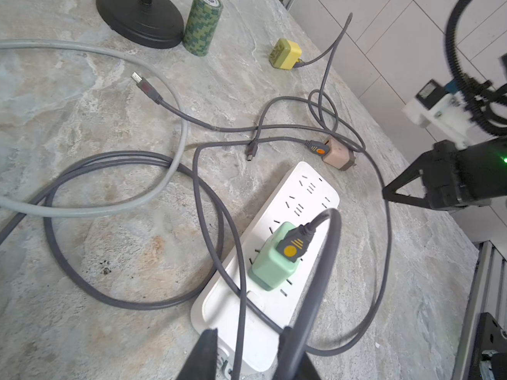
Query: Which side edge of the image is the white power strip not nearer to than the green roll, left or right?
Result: Left
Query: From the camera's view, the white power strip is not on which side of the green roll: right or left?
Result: Left
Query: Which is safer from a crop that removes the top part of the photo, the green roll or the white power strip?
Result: The white power strip
